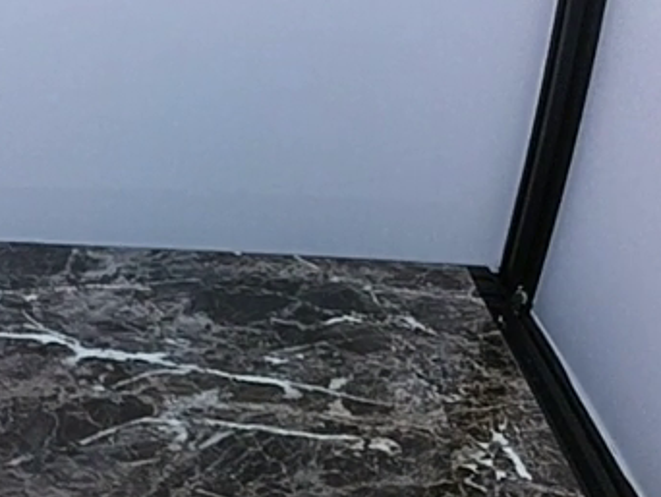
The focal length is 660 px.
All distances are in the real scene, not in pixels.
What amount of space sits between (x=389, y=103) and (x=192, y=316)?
22.9 cm

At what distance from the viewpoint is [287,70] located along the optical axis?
49.8cm

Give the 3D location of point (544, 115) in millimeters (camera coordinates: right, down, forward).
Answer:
(176, -111, 522)

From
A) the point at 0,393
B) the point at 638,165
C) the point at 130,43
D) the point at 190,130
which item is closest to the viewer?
the point at 0,393

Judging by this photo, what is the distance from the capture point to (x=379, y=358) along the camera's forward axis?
0.415 meters

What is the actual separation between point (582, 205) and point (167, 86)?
340 millimetres

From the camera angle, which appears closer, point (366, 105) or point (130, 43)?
point (130, 43)

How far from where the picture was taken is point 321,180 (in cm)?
54.1

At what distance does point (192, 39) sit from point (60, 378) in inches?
10.54

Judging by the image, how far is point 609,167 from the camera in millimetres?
463

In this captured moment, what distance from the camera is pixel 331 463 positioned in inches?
12.85

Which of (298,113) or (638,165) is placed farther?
(298,113)

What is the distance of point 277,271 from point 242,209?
7.2cm

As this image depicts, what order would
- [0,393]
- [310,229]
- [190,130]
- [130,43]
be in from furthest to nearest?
[310,229], [190,130], [130,43], [0,393]

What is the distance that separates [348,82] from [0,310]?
308 mm

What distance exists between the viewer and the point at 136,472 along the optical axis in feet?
0.988

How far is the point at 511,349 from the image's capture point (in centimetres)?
47.2

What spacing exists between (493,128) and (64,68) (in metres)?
0.349

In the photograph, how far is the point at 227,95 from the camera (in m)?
0.501

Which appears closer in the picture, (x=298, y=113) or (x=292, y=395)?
(x=292, y=395)

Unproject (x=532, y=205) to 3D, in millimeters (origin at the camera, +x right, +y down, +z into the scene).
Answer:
(172, -37, 548)

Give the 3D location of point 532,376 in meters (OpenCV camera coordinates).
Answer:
(0.141, 0.088, 0.442)

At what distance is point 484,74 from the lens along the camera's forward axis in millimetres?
516
